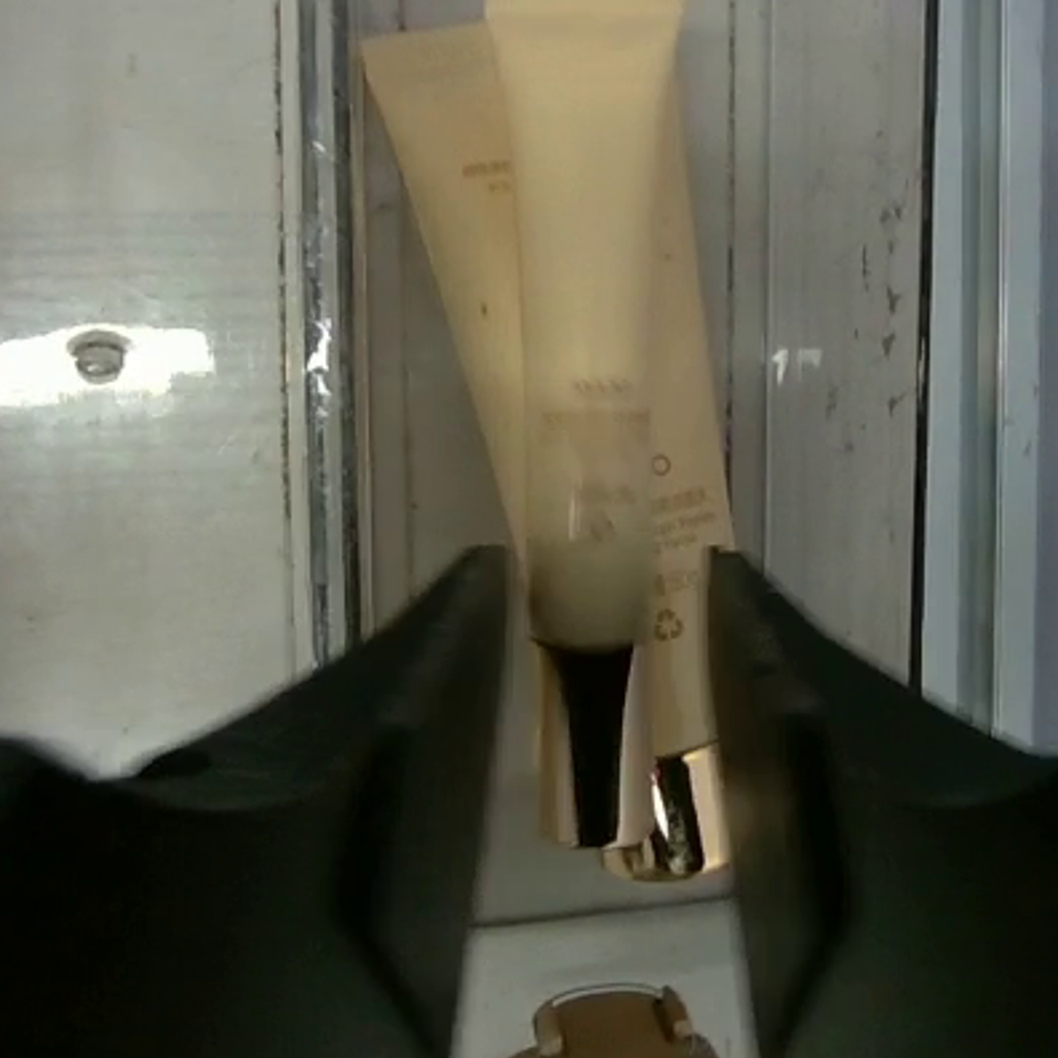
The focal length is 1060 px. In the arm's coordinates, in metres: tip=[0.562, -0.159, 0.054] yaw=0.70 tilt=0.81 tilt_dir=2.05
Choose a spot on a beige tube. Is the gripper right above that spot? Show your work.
Beige tube: at (431, 78)
Going straight down, the gripper lands at: (602, 568)
Offset right in the picture: about -0.021 m
Offset up in the picture: about 0.073 m
Picture right, in the arm's axes = (cos(yaw), sin(yaw)) = (cos(0.70), sin(0.70)) = (0.765, 0.644)
Picture up, in the arm's axes = (-sin(yaw), cos(yaw)) = (-0.644, 0.765)
Move = offset right * picture right + offset up * picture up = -0.021 * (0.765, 0.644) + 0.073 * (-0.644, 0.765) = (-0.063, 0.042) m
Goal = tip + move = (0.562, -0.159) + (-0.063, 0.042) = (0.499, -0.117) m
Distance to move = sqrt((-0.063)^2 + 0.042^2) = 0.076 m
Lined up (within 0.02 m)? 0.076 >= 0.02, so no
